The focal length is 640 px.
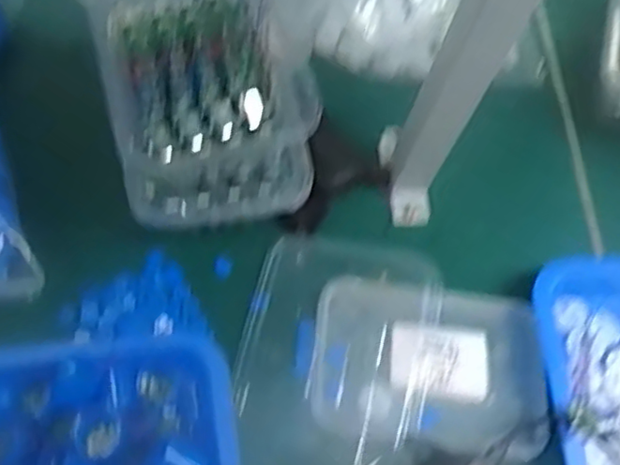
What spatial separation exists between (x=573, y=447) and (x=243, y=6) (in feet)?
1.311

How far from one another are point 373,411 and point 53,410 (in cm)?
22.7

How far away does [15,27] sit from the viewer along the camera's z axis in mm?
564

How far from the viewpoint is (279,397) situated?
0.467 meters

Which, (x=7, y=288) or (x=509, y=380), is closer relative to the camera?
(x=7, y=288)

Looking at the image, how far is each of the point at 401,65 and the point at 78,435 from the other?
0.434 metres

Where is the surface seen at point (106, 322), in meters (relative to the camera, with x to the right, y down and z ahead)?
(-0.156, 0.069, 0.465)

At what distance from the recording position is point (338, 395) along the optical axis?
0.469 metres

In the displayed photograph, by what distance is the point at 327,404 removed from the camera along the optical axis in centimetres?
46.7

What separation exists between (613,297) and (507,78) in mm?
227

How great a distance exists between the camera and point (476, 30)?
395 mm

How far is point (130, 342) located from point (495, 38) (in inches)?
12.05

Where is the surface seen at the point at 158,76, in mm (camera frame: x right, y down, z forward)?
(-115, -115, 469)

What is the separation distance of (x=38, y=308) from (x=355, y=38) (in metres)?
0.372

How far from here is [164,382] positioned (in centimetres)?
44.2

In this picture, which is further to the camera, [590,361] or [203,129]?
[590,361]

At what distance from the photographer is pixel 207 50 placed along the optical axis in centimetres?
48.4

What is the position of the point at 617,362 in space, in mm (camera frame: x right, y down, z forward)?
(227, 99, 507)

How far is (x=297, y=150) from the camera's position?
0.481 metres

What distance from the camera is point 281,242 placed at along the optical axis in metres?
0.511
